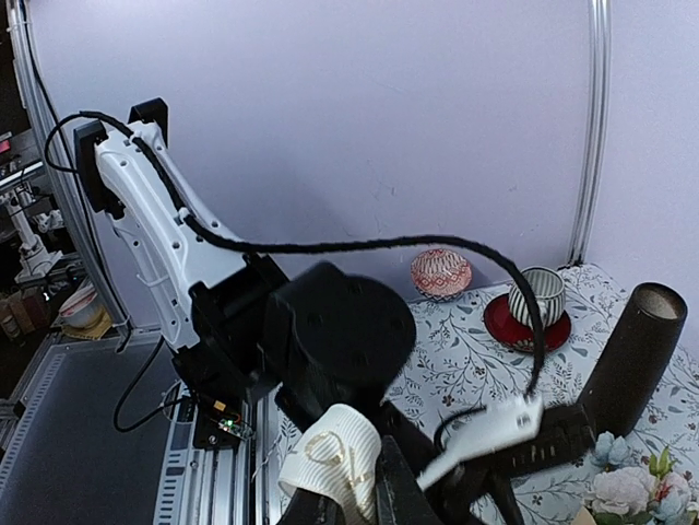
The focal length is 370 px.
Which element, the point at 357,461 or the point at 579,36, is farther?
the point at 579,36

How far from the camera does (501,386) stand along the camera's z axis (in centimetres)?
50.1

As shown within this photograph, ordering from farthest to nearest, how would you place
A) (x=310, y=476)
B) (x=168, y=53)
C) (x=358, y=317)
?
(x=168, y=53) > (x=358, y=317) > (x=310, y=476)

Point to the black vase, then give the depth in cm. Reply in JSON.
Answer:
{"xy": [634, 350], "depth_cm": 31.3}

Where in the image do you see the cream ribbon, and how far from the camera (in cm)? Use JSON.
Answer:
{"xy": [332, 459], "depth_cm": 7.5}

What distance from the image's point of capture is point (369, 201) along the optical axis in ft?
2.133

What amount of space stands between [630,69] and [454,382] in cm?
64.4

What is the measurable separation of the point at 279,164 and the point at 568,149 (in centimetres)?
56.9

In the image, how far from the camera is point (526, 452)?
149 mm

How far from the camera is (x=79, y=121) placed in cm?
48.7

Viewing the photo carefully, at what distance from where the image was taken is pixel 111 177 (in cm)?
26.4

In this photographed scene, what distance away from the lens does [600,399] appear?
1.203 ft

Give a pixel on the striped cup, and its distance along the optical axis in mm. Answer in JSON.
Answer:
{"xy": [553, 299], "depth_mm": 527}

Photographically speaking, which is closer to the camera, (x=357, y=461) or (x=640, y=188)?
(x=357, y=461)

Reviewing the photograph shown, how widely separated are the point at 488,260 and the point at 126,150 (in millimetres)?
671

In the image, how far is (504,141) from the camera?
2.050ft

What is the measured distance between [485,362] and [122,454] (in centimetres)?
58.5

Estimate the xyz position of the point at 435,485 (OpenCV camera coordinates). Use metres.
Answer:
(0.045, 0.120, 0.171)

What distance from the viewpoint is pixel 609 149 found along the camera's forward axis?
60.3 cm

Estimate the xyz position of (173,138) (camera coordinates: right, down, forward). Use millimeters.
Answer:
(-291, -198, 538)
